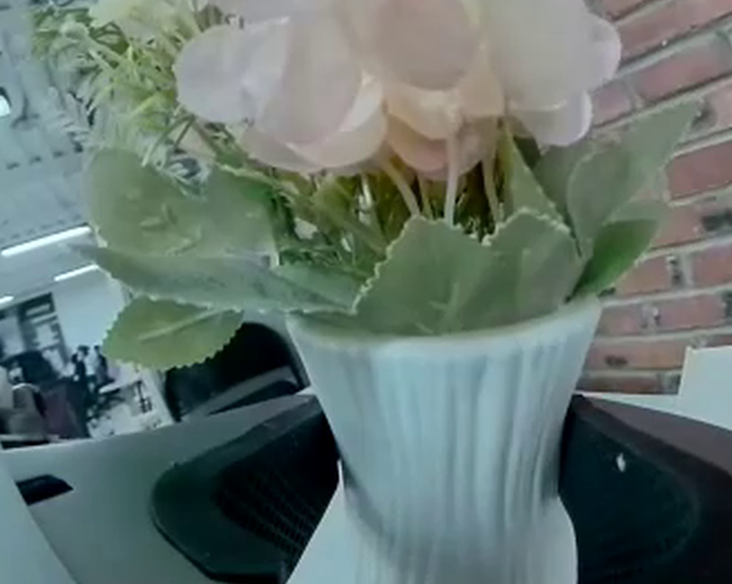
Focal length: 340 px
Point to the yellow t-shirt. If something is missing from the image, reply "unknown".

unknown

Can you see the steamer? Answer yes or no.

no

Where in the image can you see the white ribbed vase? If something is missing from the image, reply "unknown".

(436, 493)

